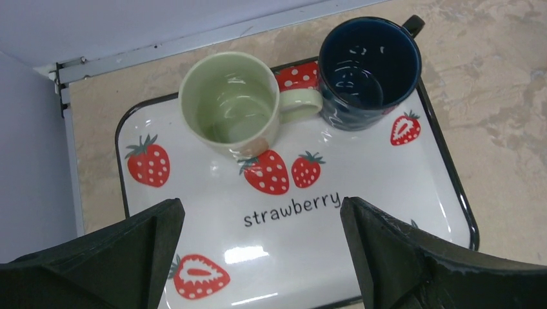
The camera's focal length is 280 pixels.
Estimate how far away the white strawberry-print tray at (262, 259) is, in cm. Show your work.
Real size ~ 36.2 cm
Edge pixels: (125, 206), (462, 191)
Apparent size = sqrt((462 - 125)**2 + (206 - 191)**2) = 337 px
Depth = focal length * real size / apparent size = 280 * 36.2 / 337 = 30.1 cm
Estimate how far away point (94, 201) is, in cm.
31.9
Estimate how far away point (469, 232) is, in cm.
28.0
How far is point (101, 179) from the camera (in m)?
0.324
